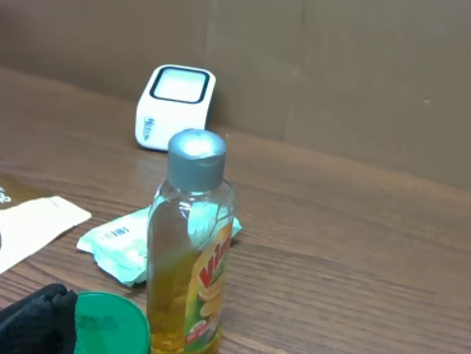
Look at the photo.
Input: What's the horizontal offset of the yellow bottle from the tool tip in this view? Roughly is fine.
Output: left by 57 mm
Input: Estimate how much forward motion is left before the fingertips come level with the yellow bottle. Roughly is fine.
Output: approx. 112 mm
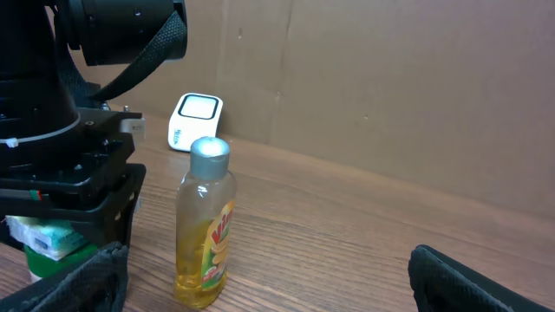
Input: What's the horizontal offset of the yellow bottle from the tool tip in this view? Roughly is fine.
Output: left by 56 mm
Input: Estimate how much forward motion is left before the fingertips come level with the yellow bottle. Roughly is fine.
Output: approx. 110 mm
